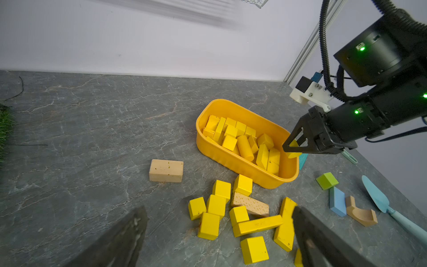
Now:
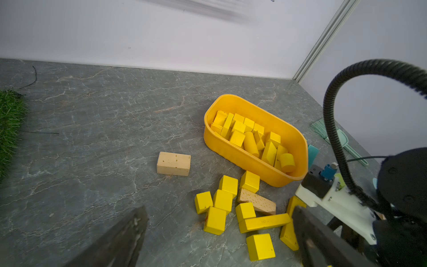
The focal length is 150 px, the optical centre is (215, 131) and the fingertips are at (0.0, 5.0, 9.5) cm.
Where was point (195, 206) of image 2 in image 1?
[189, 212]
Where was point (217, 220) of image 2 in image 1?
[210, 225]
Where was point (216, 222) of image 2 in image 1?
[210, 227]
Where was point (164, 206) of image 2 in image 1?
[157, 214]
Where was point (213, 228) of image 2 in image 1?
[207, 233]
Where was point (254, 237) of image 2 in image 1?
[248, 241]
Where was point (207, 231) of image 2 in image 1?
[201, 237]
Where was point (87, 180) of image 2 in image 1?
[78, 192]
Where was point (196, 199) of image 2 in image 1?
[189, 206]
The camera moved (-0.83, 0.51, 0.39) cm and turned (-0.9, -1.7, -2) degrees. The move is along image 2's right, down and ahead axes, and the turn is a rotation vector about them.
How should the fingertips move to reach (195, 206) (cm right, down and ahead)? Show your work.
Same point in image 1: (189, 212)
Lens distortion: small
Without the rotation = (189, 212) rotated by (0.9, 1.7, 2) degrees = (191, 208)
Disparity in x = 191 − 195 = -4 px, too small to triangulate
Depth by eye ≈ 26.8 cm
Right of the camera ≈ -3.5 cm
Down from the camera ≈ 12.5 cm
Offset = (right, down, depth) − fingertips = (-3.5, 12.5, 26.8) − (0.0, 5.0, 9.5) = (-3.5, 7.5, 17.3) cm
Between the fingers? no
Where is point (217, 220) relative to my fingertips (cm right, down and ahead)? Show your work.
Same point in image 1: (210, 225)
Lens distortion: small
Without the rotation = (210, 225) rotated by (0.9, 1.7, 2) degrees = (211, 222)
Disparity in x = 211 − 217 = -6 px, too small to triangulate
Depth by eye ≈ 23.9 cm
Right of the camera ≈ 0.3 cm
Down from the camera ≈ 13.2 cm
Offset = (right, down, depth) − fingertips = (0.3, 13.2, 23.9) − (0.0, 5.0, 9.5) = (0.3, 8.2, 14.4) cm
Between the fingers? no
